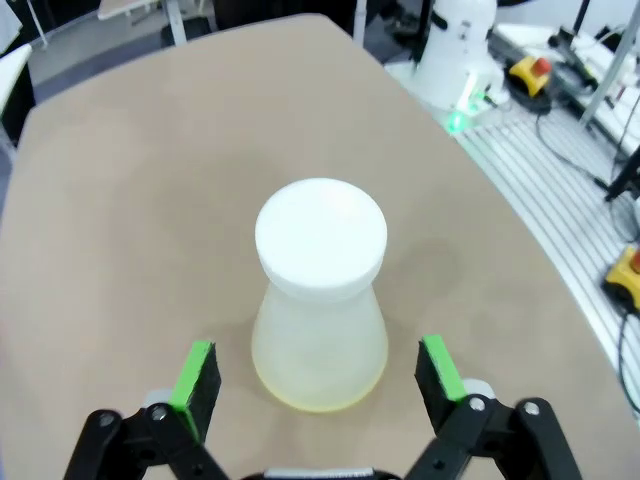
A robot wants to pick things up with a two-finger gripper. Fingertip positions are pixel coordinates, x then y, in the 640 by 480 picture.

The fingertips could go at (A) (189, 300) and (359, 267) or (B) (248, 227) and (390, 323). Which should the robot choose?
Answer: B

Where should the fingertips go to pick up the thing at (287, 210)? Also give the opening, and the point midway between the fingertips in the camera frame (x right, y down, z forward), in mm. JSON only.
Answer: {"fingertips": [[237, 301], [401, 308]], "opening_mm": 69, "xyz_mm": [1, 25, 149]}

